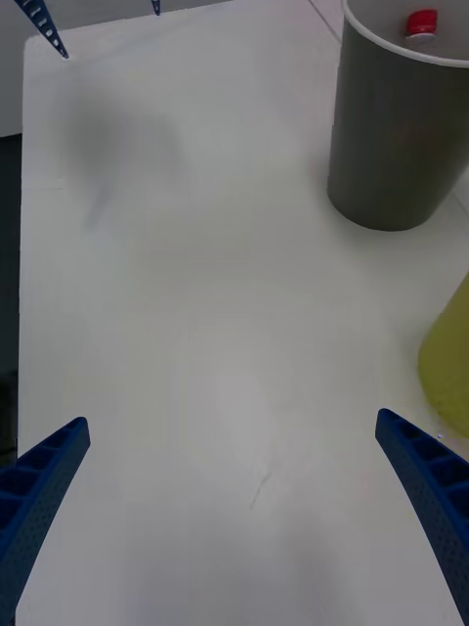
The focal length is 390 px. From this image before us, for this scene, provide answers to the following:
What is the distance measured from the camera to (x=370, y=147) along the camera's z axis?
1.332 feet

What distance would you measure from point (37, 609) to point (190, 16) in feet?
3.263

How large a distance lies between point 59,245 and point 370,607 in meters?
0.520

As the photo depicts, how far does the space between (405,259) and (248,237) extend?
203mm

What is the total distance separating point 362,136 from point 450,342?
0.754 feet

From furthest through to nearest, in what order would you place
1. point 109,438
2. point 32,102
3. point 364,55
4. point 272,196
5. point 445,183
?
point 32,102 > point 272,196 > point 445,183 > point 109,438 > point 364,55

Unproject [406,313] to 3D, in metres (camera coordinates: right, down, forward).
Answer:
(0.208, -0.003, 0.452)

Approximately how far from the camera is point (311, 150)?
58.7 cm

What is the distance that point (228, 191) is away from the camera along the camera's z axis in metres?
0.555

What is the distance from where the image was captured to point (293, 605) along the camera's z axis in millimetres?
324

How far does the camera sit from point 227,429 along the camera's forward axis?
39.5 centimetres

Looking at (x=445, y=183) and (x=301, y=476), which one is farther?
(x=445, y=183)

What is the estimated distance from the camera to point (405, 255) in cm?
49.1

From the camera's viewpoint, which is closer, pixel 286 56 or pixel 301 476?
pixel 301 476

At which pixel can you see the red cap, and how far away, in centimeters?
(421, 22), 41.9 centimeters

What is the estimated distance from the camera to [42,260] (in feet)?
1.623

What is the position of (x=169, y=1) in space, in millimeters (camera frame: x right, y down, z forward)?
(-146, -755, 910)

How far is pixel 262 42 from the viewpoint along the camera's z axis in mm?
733
